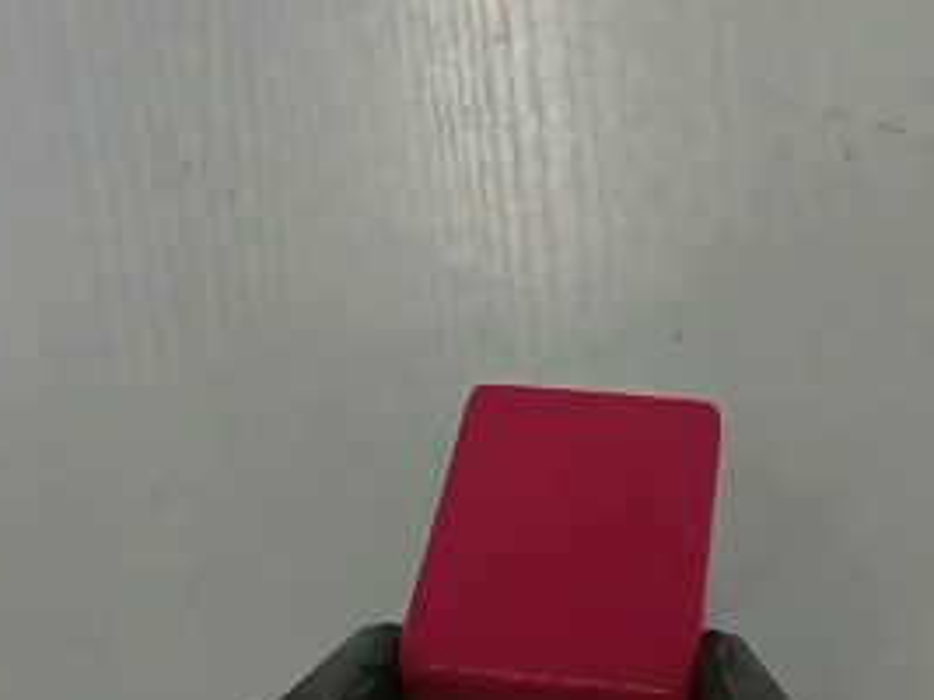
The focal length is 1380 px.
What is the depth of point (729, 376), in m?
0.249
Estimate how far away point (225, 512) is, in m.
0.250
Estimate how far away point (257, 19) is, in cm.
24.5
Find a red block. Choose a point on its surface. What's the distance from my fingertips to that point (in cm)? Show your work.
Where the fingertips would meet: at (547, 663), depth ≈ 14.9 cm
Red block: at (550, 638), depth ≈ 13.7 cm
Forward = object depth - fingertip depth = 13.7 - 14.9 = -1.2 cm
Right of the fingertips ≈ 0.1 cm
Down from the fingertips ≈ -0.4 cm
Distance = sqrt(forward^2 + right^2 + down^2) = sqrt((-1.2)^2 + 0.1^2 + (-0.4)^2) = 1.3 cm
